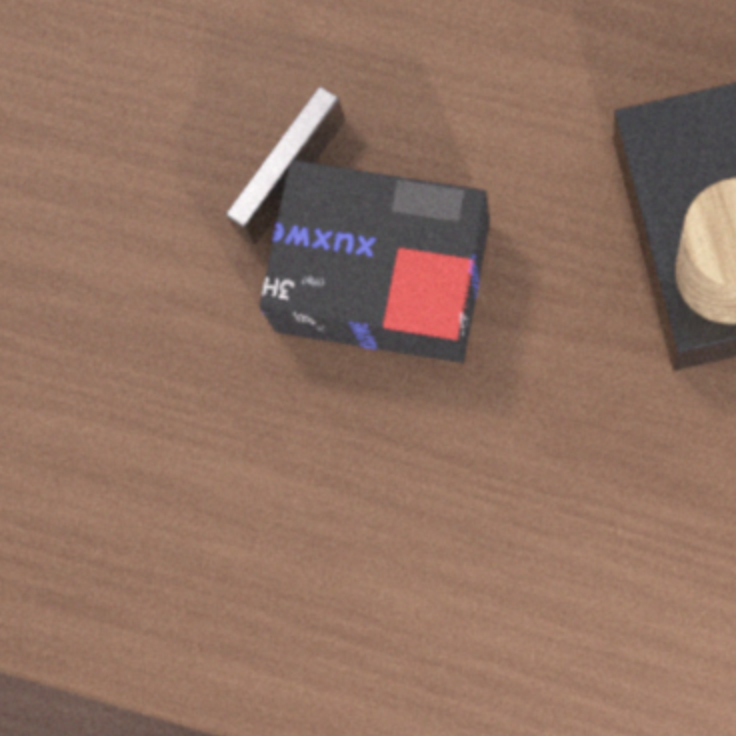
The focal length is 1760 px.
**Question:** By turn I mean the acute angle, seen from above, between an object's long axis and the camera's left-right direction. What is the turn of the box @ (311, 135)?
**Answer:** roughly 55 deg

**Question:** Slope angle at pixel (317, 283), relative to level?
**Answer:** roughly 0 deg

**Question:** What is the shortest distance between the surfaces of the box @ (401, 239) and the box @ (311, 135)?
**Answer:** roughly 0.5 cm

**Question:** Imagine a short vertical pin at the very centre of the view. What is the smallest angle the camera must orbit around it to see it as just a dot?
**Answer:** roughly 15 deg

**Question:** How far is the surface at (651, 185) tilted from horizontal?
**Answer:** roughly 0 deg

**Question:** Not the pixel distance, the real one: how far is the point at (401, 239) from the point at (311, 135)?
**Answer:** roughly 7.2 cm

